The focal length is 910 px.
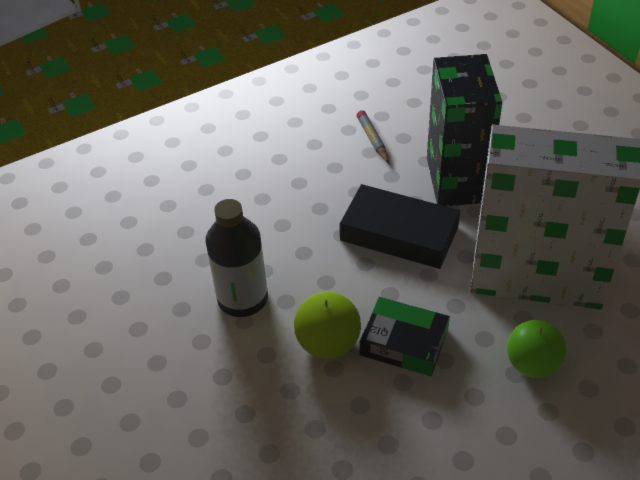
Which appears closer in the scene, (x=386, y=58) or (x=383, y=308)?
(x=383, y=308)

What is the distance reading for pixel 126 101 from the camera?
8.079 feet

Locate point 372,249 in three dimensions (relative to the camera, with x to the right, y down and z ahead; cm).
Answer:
(6.5, 1.2, 113.0)

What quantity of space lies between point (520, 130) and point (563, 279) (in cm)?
18.9

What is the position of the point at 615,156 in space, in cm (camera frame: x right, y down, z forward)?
(30.1, -8.5, 92.2)

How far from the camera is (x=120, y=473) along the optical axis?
3.083 ft

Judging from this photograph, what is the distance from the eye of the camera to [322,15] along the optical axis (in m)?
2.70

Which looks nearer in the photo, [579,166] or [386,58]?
[579,166]

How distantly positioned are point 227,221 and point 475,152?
333 millimetres

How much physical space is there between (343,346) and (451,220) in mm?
234

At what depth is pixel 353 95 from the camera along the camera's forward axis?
1.33 metres

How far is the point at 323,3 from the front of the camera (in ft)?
8.98

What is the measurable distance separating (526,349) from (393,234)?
228 millimetres

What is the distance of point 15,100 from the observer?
248.4cm

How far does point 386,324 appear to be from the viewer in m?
1.02

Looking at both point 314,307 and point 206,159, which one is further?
point 206,159

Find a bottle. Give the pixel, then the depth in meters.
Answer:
(236, 261), 0.995 meters

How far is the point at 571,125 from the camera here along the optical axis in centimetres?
127.2
